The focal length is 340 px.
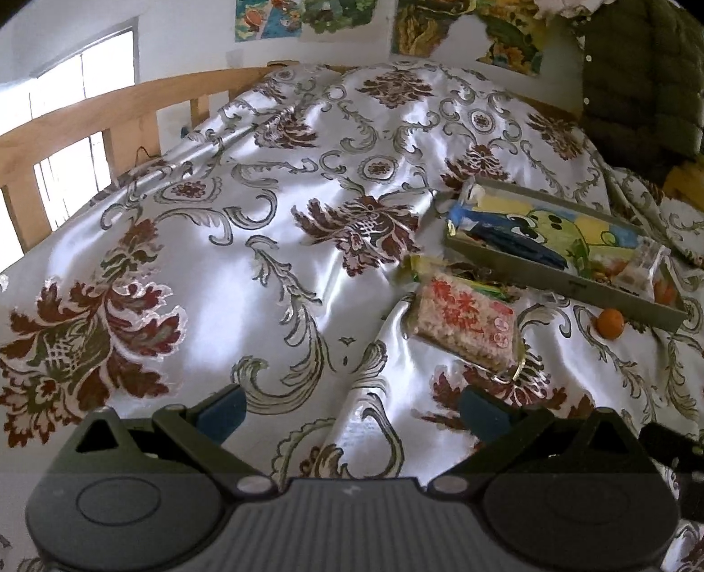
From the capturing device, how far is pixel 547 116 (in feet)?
2.961

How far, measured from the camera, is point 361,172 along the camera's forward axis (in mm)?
516

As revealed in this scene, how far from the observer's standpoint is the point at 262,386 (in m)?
0.215

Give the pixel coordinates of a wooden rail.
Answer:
(79, 115)

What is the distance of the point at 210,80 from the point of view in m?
0.586

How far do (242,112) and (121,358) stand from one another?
0.560 meters

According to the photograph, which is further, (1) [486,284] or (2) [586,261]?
(2) [586,261]

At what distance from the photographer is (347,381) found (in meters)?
0.230

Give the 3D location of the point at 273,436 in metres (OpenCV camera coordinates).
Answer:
(-0.046, 0.087, 0.176)

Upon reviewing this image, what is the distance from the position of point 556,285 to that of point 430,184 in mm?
289

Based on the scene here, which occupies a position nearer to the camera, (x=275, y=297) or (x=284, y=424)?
(x=284, y=424)

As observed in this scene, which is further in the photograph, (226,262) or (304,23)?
(304,23)

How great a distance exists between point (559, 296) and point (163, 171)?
48.3 centimetres

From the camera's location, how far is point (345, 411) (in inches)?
7.23

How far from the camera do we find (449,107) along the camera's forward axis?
2.069 ft

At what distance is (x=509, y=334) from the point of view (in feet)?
0.897

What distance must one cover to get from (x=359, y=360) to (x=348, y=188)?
0.305 metres

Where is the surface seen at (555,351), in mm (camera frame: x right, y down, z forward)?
(198, 60, 277)
